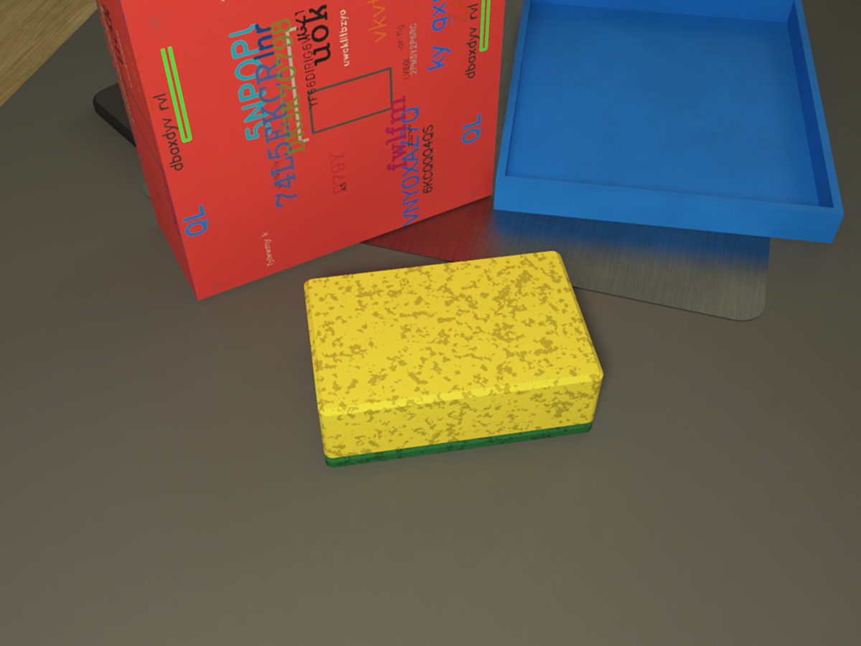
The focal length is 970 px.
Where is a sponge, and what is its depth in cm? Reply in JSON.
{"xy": [449, 358], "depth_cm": 37.9}
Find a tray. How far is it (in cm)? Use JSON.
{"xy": [669, 118], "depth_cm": 53.6}
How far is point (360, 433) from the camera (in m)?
0.38
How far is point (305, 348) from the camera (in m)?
0.43
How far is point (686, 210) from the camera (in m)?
0.47
